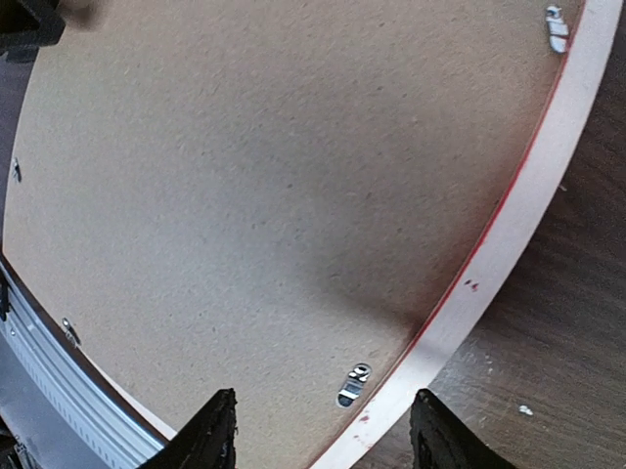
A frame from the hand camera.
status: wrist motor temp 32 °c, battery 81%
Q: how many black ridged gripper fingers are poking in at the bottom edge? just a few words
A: two fingers
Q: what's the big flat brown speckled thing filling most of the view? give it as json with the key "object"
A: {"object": "backing board"}
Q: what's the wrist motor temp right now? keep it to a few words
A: 32 °c
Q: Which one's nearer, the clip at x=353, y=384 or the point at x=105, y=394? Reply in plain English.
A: Of the point at x=105, y=394 and the clip at x=353, y=384, the one nearer the lens is the clip at x=353, y=384.
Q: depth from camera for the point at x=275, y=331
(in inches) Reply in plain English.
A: From where the picture was taken, the point at x=275, y=331 is about 6 inches away.
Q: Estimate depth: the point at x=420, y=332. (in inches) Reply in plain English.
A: Looking through the camera, the point at x=420, y=332 is about 5 inches away.
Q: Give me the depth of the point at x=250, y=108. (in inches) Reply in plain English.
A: The distance between the lens and the point at x=250, y=108 is 5 inches.
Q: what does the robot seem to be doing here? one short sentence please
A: it seems to be working on the back of a picture frame or similar framed panel.
